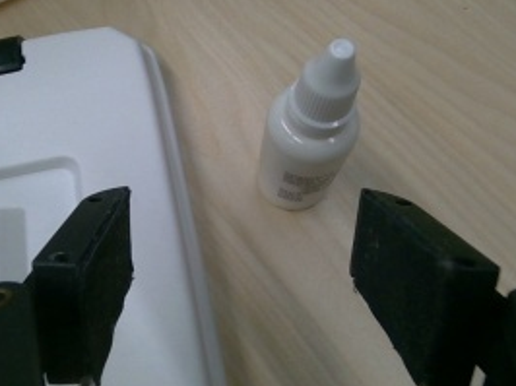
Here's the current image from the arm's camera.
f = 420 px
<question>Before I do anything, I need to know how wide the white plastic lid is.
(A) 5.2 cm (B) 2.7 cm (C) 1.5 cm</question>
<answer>(C) 1.5 cm</answer>
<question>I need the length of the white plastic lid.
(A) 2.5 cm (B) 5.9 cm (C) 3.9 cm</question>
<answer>(A) 2.5 cm</answer>
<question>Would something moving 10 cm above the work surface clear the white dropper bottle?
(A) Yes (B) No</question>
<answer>(A) Yes</answer>
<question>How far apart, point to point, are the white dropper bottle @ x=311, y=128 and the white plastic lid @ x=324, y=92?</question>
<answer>1.5 cm.</answer>
